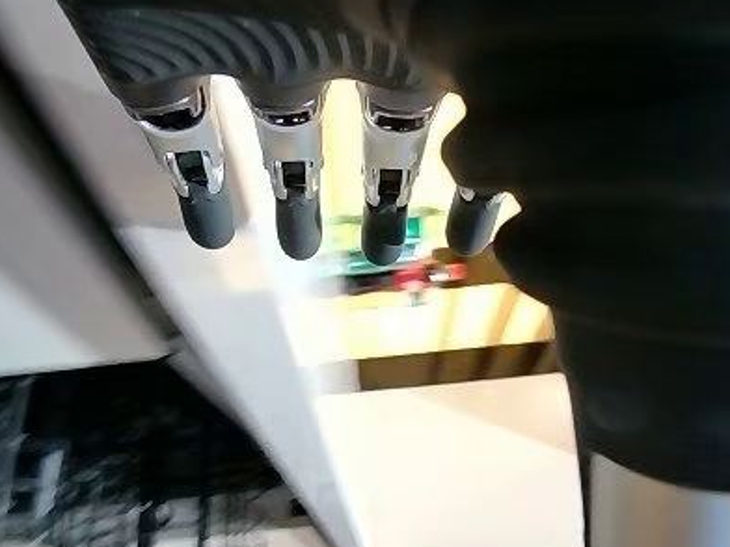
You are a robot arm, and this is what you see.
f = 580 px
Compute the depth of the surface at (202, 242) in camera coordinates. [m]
around 0.148 meters
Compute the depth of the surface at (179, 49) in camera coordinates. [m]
around 0.084 meters
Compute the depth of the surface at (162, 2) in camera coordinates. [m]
around 0.076 meters
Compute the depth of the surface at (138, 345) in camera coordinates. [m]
around 0.274 meters
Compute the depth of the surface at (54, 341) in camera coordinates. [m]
around 0.260 meters
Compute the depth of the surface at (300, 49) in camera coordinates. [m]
around 0.083 meters
